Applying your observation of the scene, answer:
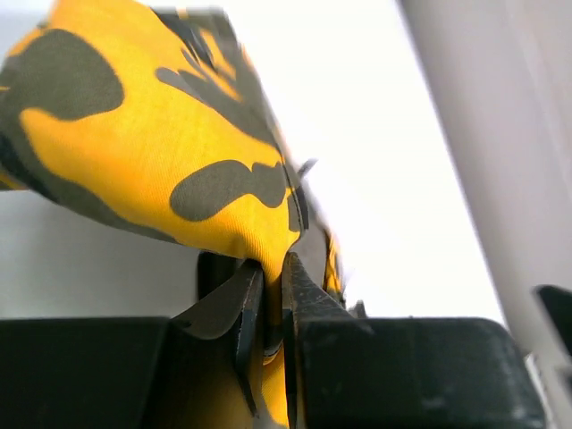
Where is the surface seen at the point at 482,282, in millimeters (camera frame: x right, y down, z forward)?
(328, 107, 588)

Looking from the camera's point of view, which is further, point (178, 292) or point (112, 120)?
point (178, 292)

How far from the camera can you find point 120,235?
0.315 meters

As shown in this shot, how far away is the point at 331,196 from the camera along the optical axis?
17.52 inches

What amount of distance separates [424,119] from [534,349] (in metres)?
0.456

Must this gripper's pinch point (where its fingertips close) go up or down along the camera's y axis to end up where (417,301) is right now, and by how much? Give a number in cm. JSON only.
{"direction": "down", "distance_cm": 10.1}

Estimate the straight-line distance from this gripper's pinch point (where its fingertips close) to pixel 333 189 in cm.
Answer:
31.1

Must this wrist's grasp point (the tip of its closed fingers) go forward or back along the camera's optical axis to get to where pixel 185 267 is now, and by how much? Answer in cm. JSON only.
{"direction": "forward", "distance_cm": 19.0}

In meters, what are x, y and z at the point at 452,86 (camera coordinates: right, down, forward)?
(0.283, -0.230, 0.597)

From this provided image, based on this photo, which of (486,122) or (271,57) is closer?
(271,57)

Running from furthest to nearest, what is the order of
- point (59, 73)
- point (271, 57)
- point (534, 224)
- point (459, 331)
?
point (534, 224) → point (271, 57) → point (59, 73) → point (459, 331)

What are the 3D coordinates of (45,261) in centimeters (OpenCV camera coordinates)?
(-19.9, 3.4, 28.3)

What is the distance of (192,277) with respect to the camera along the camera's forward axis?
34.2cm

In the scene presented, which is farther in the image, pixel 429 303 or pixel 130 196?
pixel 429 303

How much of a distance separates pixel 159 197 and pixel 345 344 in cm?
9.5

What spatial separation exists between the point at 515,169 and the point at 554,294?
381 millimetres

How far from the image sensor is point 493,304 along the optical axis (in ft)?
1.962

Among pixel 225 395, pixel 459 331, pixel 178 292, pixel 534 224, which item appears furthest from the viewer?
pixel 534 224

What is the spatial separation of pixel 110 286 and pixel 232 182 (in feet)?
0.771

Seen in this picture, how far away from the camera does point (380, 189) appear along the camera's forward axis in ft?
1.616

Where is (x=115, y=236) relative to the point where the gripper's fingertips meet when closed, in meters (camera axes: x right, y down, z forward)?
(-0.149, -0.001, 0.163)

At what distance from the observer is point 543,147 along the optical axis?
0.519m

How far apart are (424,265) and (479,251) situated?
0.149 m

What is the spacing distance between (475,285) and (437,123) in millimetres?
278

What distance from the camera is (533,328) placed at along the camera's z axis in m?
0.611

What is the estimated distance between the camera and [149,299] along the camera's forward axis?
1.050ft

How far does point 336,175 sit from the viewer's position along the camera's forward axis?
455 millimetres
